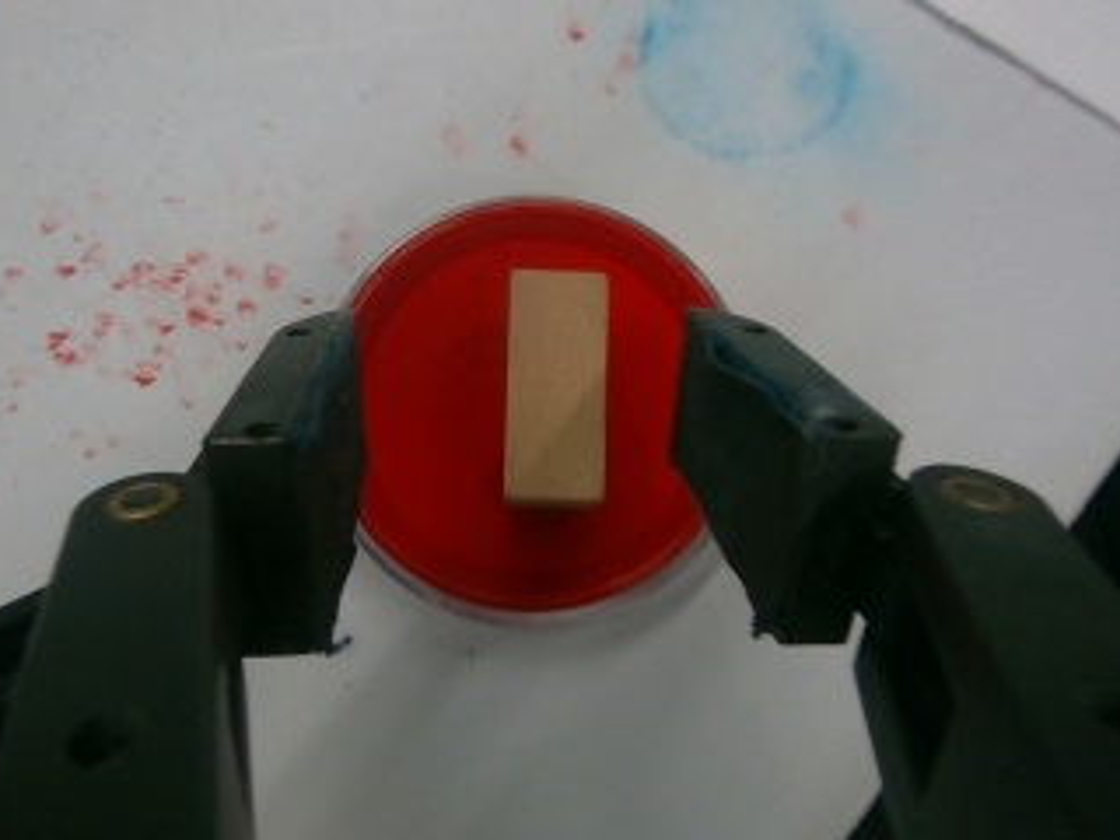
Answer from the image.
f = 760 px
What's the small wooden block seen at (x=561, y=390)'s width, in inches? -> ~0.6in
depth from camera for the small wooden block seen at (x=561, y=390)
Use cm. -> ~11.0cm
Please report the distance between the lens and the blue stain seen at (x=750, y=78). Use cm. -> ~16.2cm
